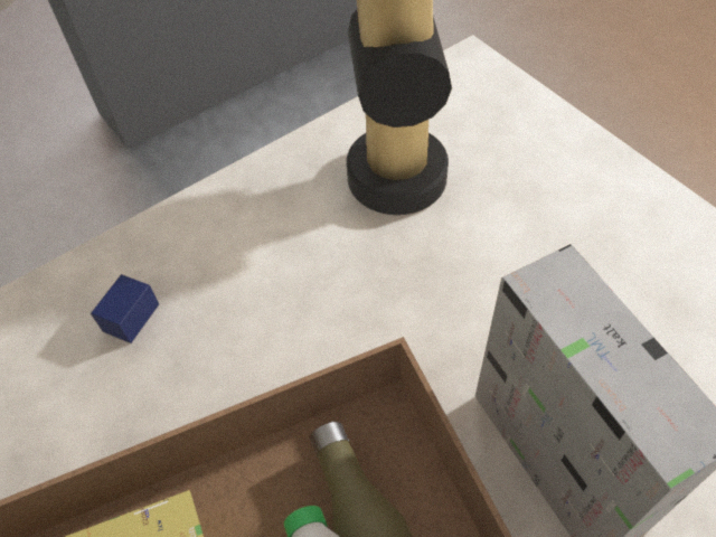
Q: Determine whether the block seen at (125, 308) is positioned farther from the camera than the surface at (364, 141). (Y/N)
A: N
Q: Taking 1000mm as the threshold, is the box seen at (595, 402) beyond it from the camera? (Y/N)
A: N
Q: How far is the box seen at (595, 402) to the surface at (401, 11)?
A: Around 358mm.
